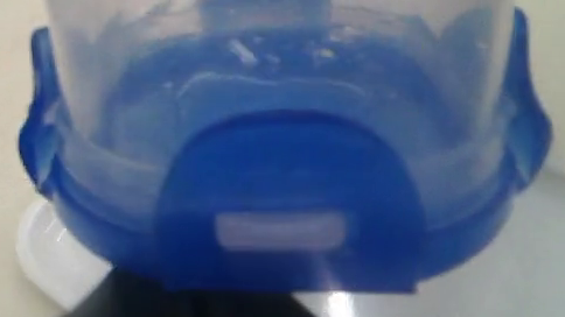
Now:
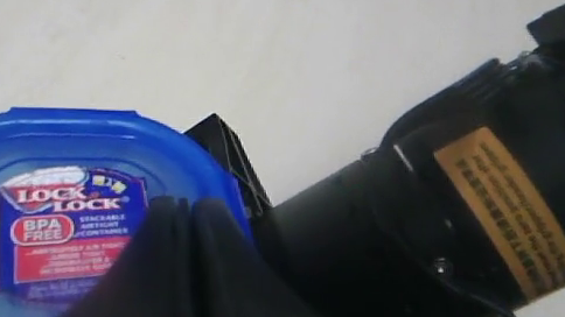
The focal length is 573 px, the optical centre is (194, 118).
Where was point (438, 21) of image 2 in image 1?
out of view
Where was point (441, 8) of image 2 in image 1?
out of view
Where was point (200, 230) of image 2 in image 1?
on the gripper
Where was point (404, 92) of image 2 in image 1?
out of view
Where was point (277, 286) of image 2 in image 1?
on the gripper
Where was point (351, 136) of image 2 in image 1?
out of view
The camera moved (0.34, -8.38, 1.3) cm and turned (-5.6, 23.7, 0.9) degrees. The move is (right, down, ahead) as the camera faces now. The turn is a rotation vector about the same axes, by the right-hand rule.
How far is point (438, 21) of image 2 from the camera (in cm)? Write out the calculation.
In image 1: out of view, so can't triangulate
Depth ≈ 52.2 cm
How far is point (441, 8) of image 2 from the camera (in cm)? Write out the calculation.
In image 1: out of view, so can't triangulate
Depth ≈ 53.7 cm
